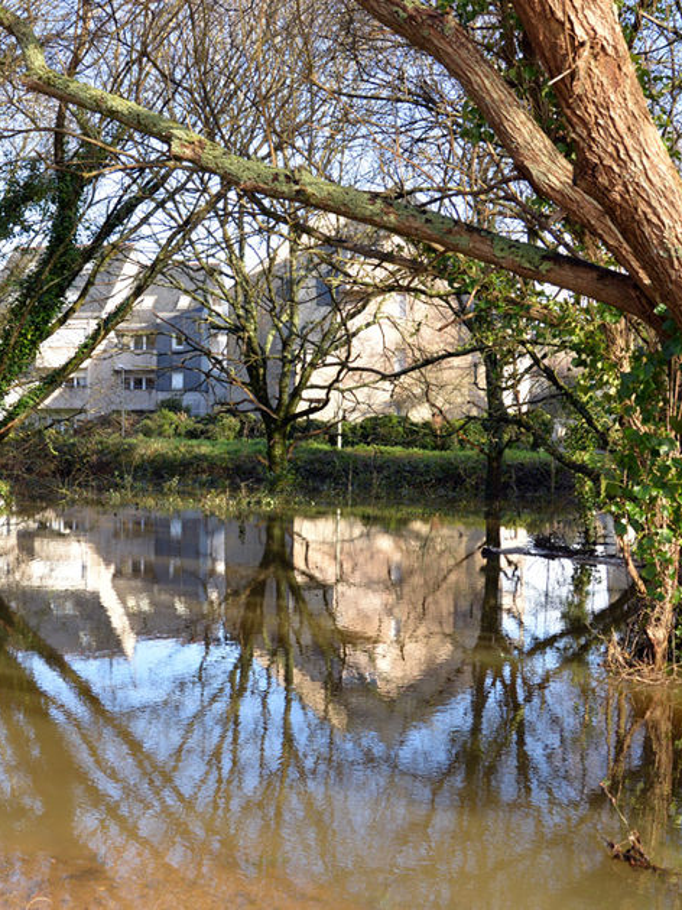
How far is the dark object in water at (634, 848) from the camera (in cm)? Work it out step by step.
Opposite edges: (605, 841), (663, 869)
Physical size ≈ 30.5 cm
Size in the image = √((663 - 605)² + (869 - 841)²) = 64 px
Focal length ≈ 1090 px
Distance from the camera = focal length · physical size / size in the image = 1090 · 30.5 / 64 = 519.5 cm
